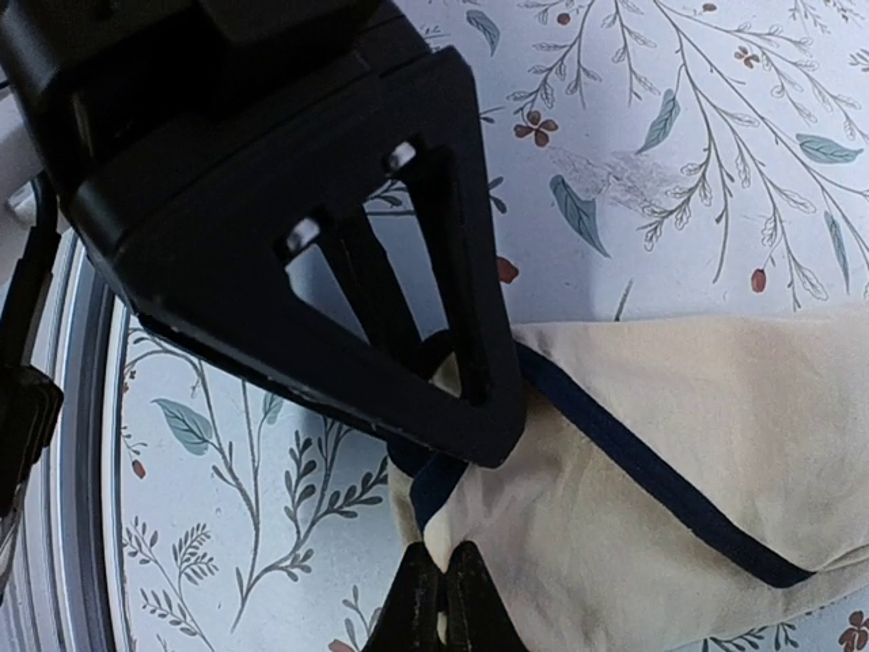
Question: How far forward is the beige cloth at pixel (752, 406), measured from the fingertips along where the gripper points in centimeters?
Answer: about 3 cm

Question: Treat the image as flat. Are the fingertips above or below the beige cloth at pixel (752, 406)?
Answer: below

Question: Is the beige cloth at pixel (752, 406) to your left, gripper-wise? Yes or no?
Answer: no

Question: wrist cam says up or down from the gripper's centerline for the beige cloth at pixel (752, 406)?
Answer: up

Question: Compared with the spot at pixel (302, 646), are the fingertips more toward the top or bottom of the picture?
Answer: top

